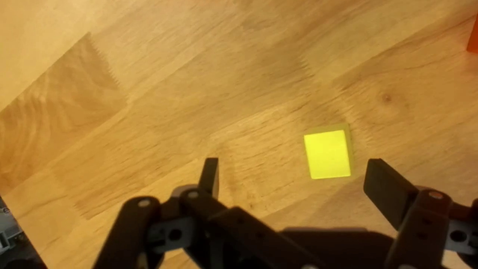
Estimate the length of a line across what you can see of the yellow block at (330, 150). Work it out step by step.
Real span ≈ 3.0 cm
Edge pixels: (306, 153), (350, 149)
Span in pixels = √((350 - 306)² + (153 - 149)²) = 44 px
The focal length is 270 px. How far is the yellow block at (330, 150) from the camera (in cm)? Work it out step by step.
Distance = focal length × real span / span in pixels = 270 × 3.0 / 44 = 18.4 cm
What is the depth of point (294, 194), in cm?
23.7
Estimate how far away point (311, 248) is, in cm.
8.5
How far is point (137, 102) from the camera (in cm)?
25.8
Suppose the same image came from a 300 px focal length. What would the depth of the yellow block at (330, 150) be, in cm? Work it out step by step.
Distance = focal length × real span / span in pixels = 300 × 3.0 / 44 = 20.5 cm
